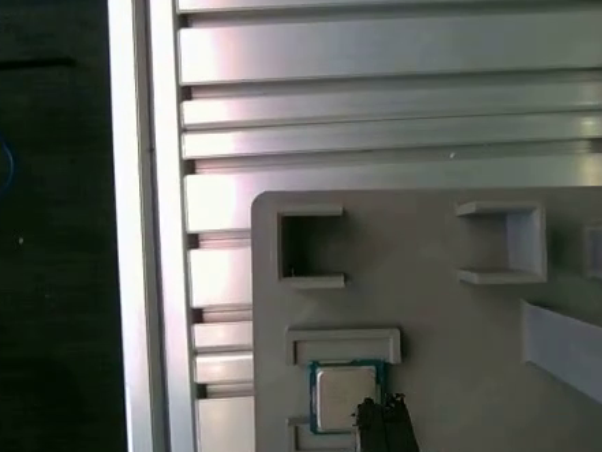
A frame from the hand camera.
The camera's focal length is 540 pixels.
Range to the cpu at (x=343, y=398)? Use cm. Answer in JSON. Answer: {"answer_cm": 27}
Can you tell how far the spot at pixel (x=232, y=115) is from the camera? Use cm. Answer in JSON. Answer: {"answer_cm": 30}
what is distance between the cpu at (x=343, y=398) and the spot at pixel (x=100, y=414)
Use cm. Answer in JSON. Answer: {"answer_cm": 104}
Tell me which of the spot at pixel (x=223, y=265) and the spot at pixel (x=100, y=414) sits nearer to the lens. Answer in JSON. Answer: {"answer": "spot at pixel (x=223, y=265)"}
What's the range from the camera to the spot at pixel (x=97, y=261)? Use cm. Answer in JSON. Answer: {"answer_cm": 118}
